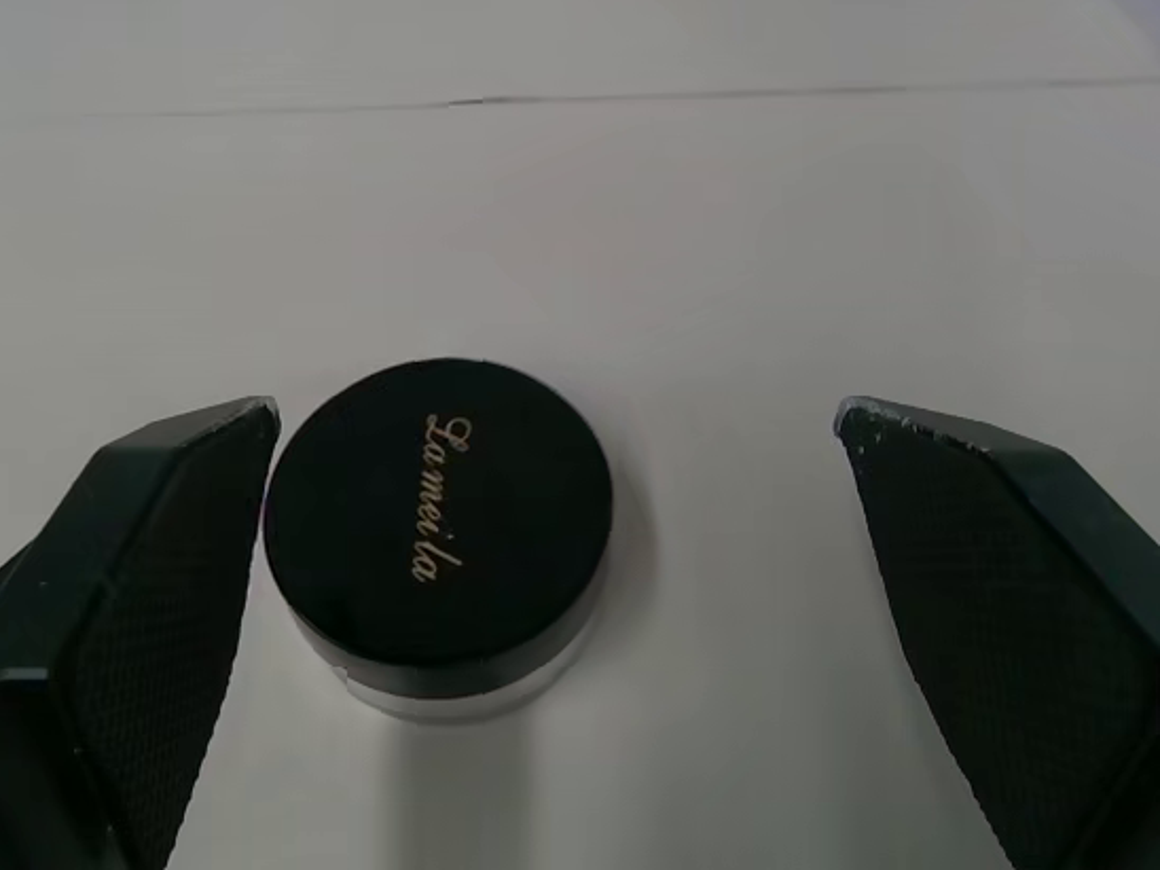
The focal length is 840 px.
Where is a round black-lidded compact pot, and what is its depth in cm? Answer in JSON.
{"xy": [443, 498], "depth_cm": 11.8}
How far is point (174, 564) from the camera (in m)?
0.070
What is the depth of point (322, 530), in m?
0.116
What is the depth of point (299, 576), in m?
0.113
